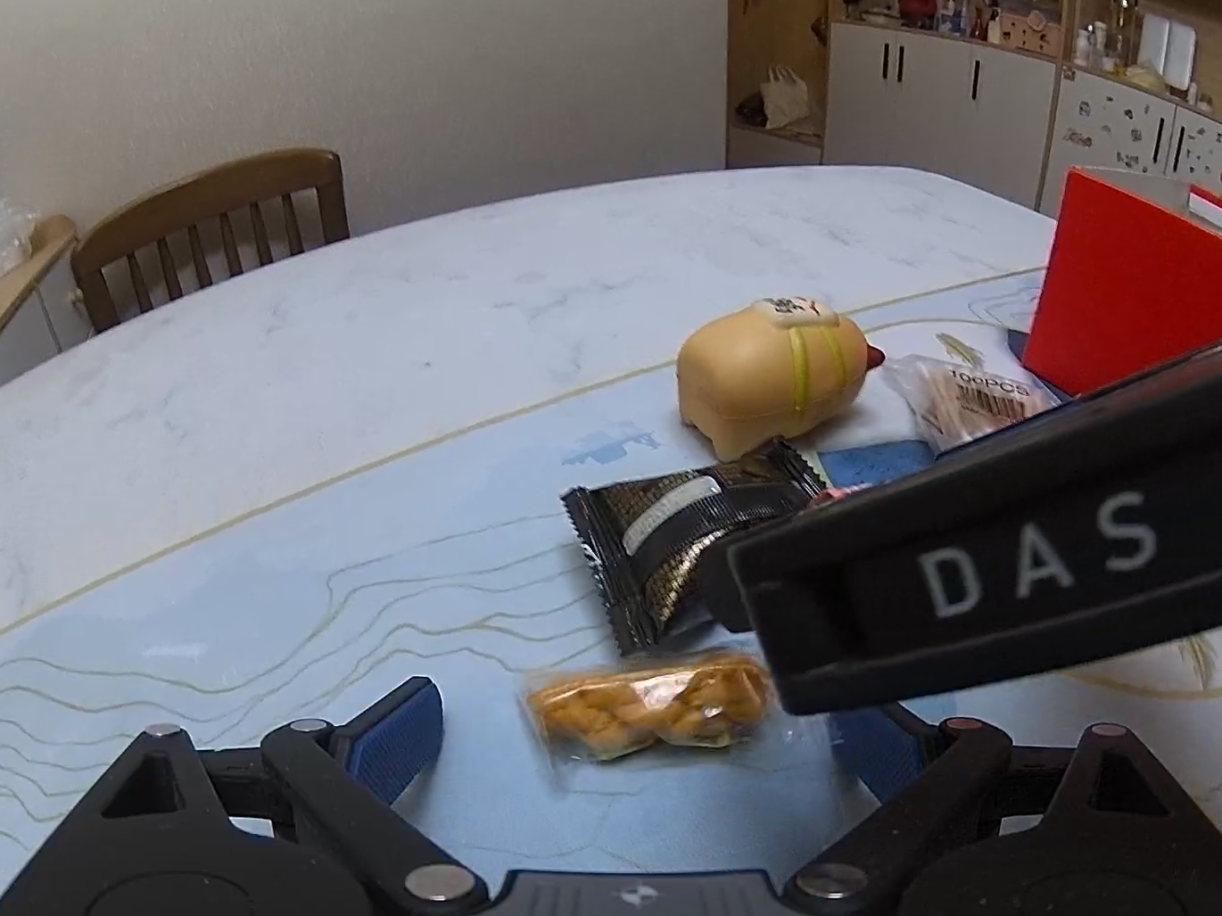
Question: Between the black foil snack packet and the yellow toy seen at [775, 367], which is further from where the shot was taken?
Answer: The yellow toy.

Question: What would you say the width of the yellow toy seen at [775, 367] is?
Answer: 4.7 cm.

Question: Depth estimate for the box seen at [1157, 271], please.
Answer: 21.0 cm.

